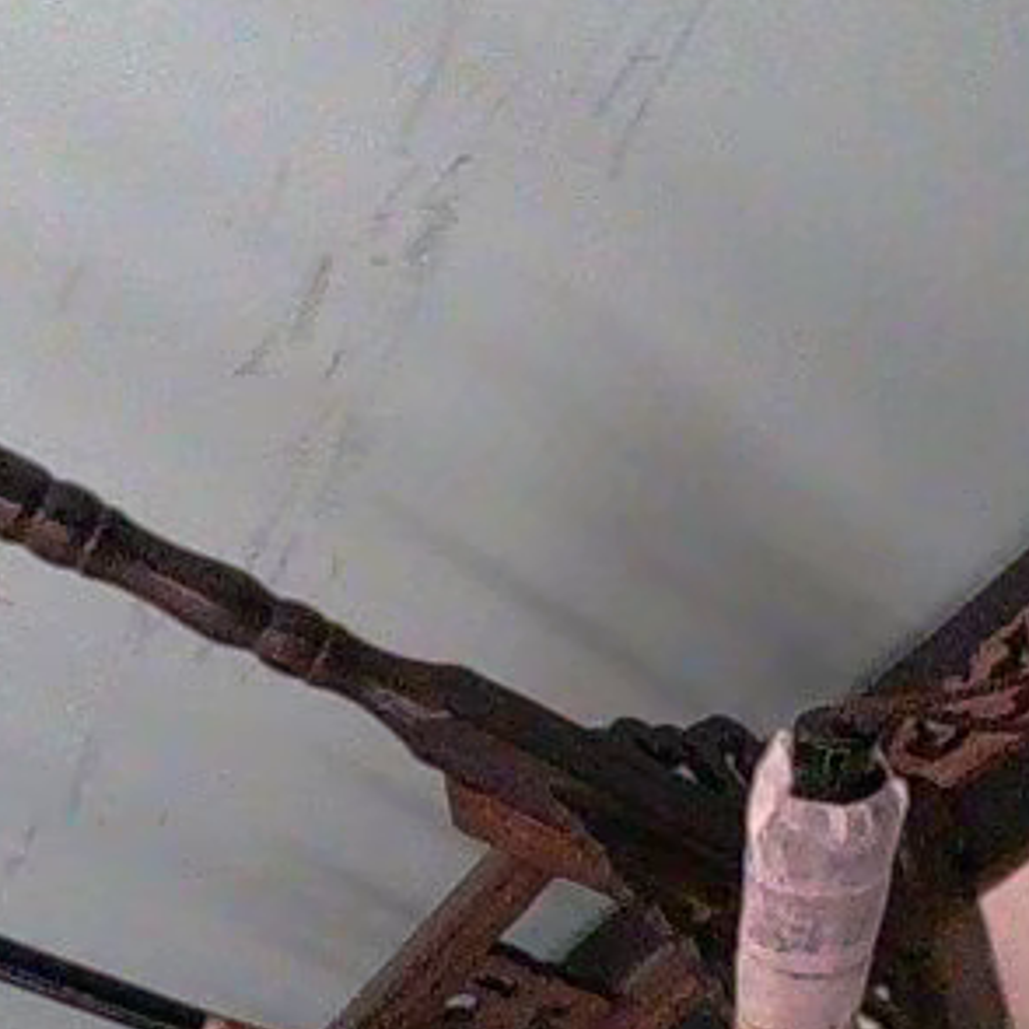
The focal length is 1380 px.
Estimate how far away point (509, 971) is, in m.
0.296
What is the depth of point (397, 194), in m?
0.297
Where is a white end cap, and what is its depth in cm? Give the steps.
Location: (820, 880)
Edges: (742, 881), (882, 912)
Span in the image = sqrt((882 - 742)^2 + (912 - 881)^2) = 143 px
True span ≈ 1.5 cm
Depth = focal length * true span / span in the image = 1380 * 1.5 / 143 = 14.5 cm
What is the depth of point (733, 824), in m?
0.270
